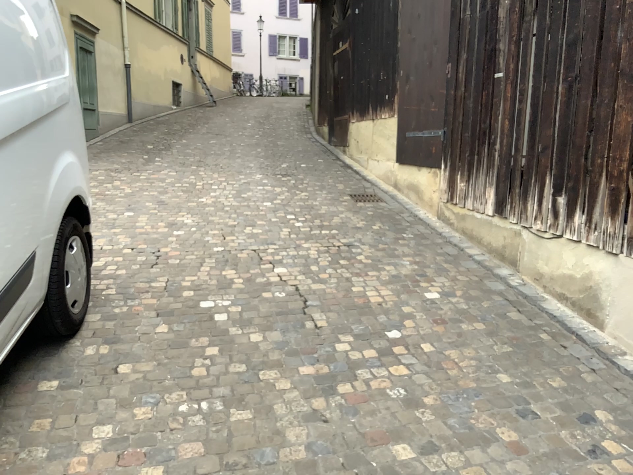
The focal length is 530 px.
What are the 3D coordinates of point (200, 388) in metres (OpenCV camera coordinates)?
(-0.54, 0.73, 2.57)

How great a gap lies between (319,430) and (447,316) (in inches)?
57.5

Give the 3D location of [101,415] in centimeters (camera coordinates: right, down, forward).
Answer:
(-92, 78, 233)

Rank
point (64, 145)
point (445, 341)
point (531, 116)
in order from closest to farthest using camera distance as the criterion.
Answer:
point (64, 145) → point (445, 341) → point (531, 116)

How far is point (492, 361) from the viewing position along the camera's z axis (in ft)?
9.49

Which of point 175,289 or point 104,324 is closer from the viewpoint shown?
point 104,324

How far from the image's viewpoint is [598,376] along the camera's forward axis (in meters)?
2.78

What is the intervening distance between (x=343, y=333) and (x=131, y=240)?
95.0 inches

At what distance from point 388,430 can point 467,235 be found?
304 centimetres

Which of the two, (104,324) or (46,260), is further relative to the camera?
(104,324)

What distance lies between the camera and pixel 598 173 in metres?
3.16

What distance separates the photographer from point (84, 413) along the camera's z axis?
234 cm

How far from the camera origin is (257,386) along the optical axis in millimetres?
2615

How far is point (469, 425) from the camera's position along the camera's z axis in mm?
2338

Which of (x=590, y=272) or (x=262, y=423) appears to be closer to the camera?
(x=262, y=423)

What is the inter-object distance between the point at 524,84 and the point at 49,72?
320 centimetres

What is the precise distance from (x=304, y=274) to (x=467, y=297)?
47.9 inches

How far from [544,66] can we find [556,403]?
235 centimetres

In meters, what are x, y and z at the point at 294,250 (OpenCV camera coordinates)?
(-0.15, 0.11, 4.64)

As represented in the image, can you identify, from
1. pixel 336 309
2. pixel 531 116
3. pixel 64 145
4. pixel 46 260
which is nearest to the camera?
pixel 46 260

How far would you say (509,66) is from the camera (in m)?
4.18

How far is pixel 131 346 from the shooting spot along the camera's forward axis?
9.61 feet

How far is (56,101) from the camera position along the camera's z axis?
8.68 ft
